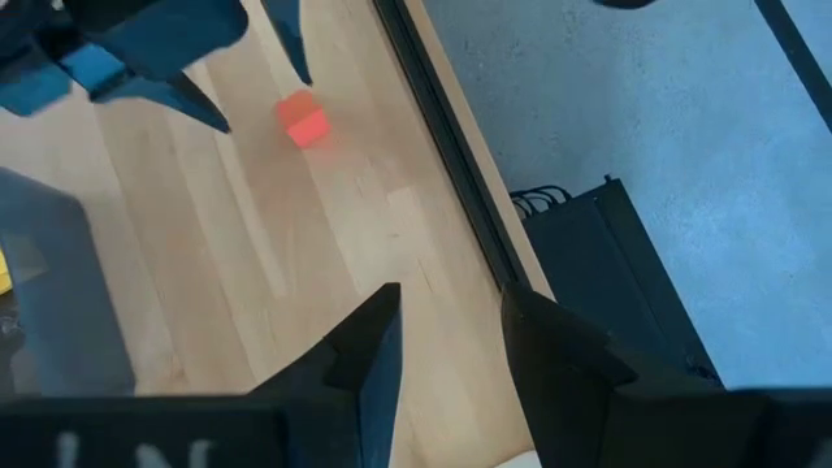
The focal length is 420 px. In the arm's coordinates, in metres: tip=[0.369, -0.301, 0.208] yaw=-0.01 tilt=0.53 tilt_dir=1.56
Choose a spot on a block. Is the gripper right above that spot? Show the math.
Block: at (302, 117)
Going straight down, the gripper lands at: (430, 306)
Gap right in the picture ≈ -0.094 m
Gap up in the picture ≈ 0.134 m
Picture right, in the arm's axes = (cos(yaw), sin(yaw)) = (cos(-0.01), sin(-0.01)) = (1.000, -0.010)
Picture up, in the arm's axes = (-sin(yaw), cos(yaw)) = (0.010, 1.000)
Move = gap right * picture right + gap up * picture up = -0.094 * (1.000, -0.010) + 0.134 * (0.010, 1.000) = (-0.093, 0.135) m
Target = tip + move = (0.369, -0.301) + (-0.093, 0.135) = (0.276, -0.166) m
Distance to move = sqrt((-0.093)^2 + 0.135^2) = 0.164 m
Lined up (within 0.02 m)? 0.164 >= 0.02, so no
